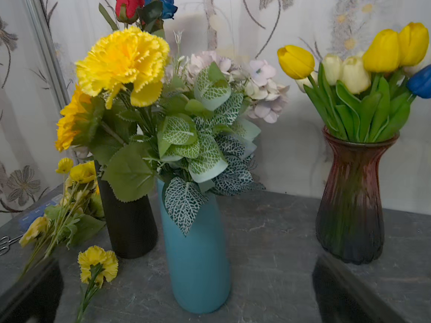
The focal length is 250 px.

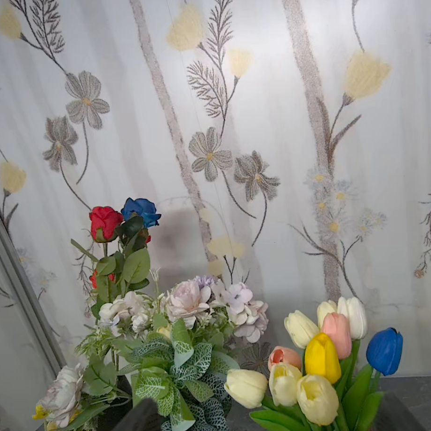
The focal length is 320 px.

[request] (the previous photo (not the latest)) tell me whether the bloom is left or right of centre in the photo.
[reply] right
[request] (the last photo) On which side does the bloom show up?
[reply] right
